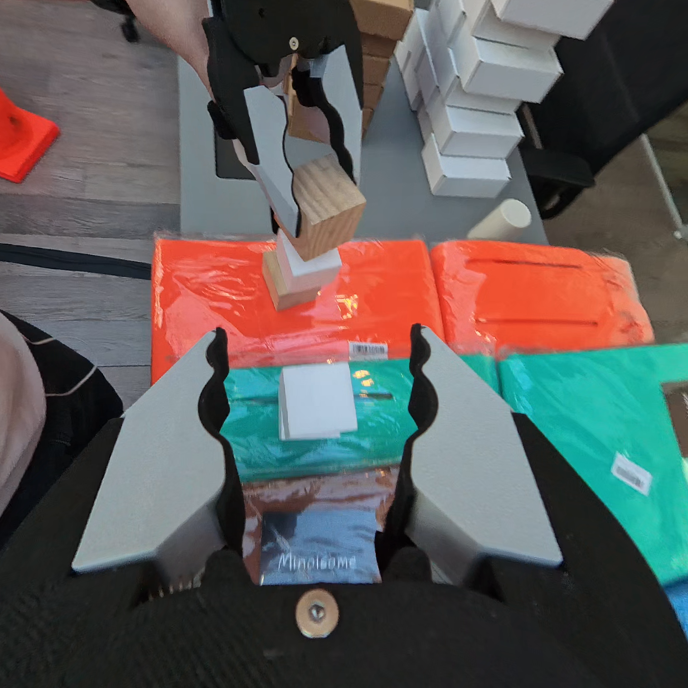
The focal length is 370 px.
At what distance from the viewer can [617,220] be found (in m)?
2.085

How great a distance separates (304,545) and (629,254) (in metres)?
2.392

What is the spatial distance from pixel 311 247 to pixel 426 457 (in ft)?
0.816

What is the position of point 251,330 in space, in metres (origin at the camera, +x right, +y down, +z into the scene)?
(-0.107, -0.015, 0.410)

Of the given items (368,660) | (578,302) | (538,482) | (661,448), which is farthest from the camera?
(578,302)

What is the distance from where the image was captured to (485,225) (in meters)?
0.730

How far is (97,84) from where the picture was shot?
1.526 meters

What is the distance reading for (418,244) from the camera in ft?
1.639

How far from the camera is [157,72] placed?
1.623 metres

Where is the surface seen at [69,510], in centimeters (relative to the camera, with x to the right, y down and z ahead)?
(-5.1, 3.1, 6.4)

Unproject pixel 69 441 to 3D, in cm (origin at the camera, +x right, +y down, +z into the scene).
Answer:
(-33.8, 12.0, 42.2)

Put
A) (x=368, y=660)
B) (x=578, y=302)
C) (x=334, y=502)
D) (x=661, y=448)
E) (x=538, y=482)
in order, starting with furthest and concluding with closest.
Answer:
(x=578, y=302) > (x=661, y=448) > (x=334, y=502) > (x=538, y=482) > (x=368, y=660)

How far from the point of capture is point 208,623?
47 millimetres

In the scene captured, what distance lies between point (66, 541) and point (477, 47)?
2.652 ft

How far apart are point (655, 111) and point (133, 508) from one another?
130.0 centimetres

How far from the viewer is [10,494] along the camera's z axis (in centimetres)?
28.9

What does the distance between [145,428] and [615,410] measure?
0.510 meters

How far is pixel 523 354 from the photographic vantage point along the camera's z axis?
44.0 centimetres

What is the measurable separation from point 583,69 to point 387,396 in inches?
48.41

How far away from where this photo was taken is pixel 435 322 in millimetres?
482

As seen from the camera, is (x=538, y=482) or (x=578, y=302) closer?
(x=538, y=482)

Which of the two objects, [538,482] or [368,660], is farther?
[538,482]
